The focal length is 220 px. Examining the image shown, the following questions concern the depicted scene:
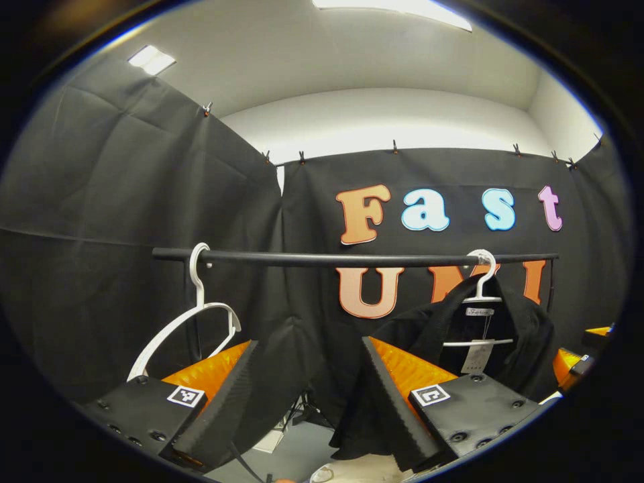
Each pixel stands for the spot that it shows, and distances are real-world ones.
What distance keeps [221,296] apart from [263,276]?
1.010ft

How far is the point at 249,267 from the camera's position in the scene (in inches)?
35.97

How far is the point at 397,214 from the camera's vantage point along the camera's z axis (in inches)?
40.47

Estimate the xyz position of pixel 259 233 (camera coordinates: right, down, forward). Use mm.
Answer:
(-309, -48, 1035)

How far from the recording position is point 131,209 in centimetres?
40.2

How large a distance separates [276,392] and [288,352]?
0.888 feet

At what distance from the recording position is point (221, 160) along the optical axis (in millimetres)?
817

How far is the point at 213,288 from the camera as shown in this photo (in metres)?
0.68

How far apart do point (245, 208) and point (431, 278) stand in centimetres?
94.6

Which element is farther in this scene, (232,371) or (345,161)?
(345,161)

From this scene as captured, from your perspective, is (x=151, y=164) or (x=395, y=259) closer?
(x=395, y=259)

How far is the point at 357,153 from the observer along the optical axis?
123.2cm

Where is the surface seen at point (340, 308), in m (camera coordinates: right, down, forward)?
(0.096, 0.384, 1.037)

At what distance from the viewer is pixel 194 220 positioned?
2.106ft

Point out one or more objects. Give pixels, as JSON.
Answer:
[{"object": "empty white hanger", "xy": [197, 315]}]

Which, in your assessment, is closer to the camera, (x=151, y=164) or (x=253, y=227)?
(x=151, y=164)

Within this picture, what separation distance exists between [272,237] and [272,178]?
462mm

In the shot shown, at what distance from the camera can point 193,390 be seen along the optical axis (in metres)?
0.06
